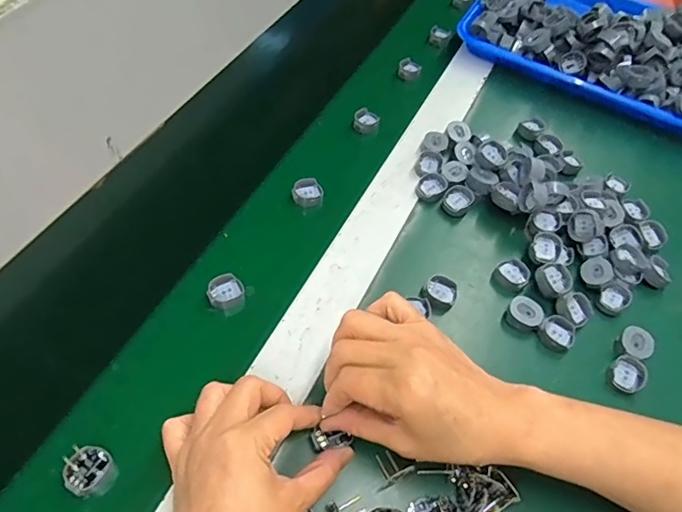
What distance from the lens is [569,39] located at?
59.2 cm

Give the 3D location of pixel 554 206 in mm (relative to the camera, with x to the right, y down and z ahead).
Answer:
(201, -47, 480)

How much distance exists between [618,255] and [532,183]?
0.10 metres

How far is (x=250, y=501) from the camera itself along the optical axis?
0.922 feet

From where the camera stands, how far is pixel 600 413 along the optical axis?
32.5cm

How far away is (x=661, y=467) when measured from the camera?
301 mm

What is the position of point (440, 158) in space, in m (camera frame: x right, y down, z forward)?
(0.101, -0.099, 0.517)

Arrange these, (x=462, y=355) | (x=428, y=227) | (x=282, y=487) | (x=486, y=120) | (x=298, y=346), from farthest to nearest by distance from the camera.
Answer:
(x=486, y=120)
(x=428, y=227)
(x=298, y=346)
(x=462, y=355)
(x=282, y=487)

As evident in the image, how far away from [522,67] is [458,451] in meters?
0.47

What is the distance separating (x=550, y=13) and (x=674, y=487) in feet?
1.72

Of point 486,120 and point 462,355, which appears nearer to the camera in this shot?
point 462,355

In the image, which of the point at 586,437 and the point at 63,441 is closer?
the point at 586,437

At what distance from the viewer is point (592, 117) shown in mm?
588

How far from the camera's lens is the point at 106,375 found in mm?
383

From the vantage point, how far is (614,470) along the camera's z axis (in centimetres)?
30.5

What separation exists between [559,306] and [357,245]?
0.18 m

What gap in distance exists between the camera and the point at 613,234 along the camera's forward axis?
484 millimetres

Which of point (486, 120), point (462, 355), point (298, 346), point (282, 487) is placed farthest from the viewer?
point (486, 120)

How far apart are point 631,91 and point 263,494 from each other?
22.46 inches

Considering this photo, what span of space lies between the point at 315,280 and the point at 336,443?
138 millimetres

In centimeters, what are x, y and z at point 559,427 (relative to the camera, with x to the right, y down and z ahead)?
(13.4, 10.5, 31.3)

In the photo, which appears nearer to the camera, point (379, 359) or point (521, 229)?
point (379, 359)

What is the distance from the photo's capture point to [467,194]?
1.609 feet
